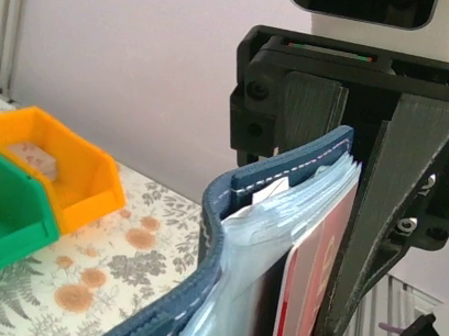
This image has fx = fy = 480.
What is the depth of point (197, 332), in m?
0.07
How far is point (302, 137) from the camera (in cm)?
14.4
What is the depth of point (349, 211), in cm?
12.7
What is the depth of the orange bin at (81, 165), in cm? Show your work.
True span ~ 18.6 cm
Opposite edges: (9, 112), (105, 214)
Apparent span = sqrt((105 - 9)**2 + (214 - 112)**2) = 140 px
Depth = focal length * true span / apparent span = 480 * 18.6 / 140 = 63.8 cm
